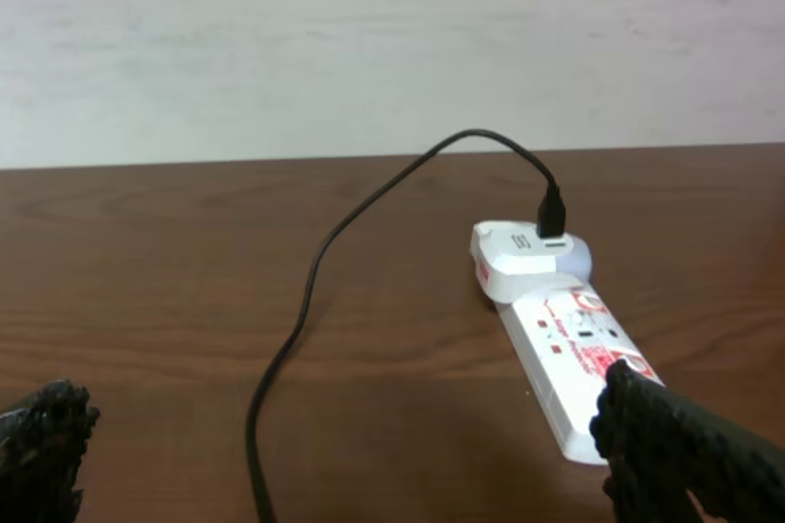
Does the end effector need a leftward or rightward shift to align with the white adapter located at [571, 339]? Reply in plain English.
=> Right, as far as I can tell.
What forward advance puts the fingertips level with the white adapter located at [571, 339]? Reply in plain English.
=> About 181 mm along the axis.
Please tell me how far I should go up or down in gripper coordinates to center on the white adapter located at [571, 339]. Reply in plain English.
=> Shift 112 mm down.
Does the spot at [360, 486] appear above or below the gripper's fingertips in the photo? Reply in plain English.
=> The spot at [360, 486] appears below the gripper's fingertips in the photo.
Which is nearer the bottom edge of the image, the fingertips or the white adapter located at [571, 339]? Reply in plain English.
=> The fingertips are nearer the bottom of the image than the white adapter located at [571, 339].
